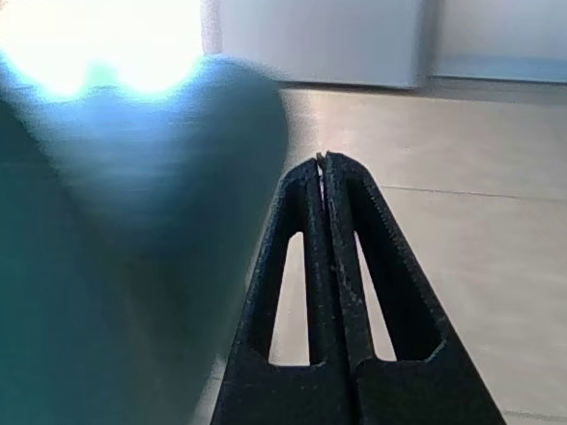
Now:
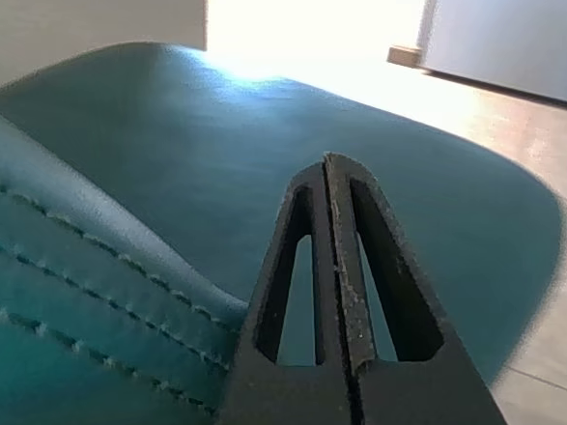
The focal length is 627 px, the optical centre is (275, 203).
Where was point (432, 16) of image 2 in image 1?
[217, 24]
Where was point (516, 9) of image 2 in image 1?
[296, 1]
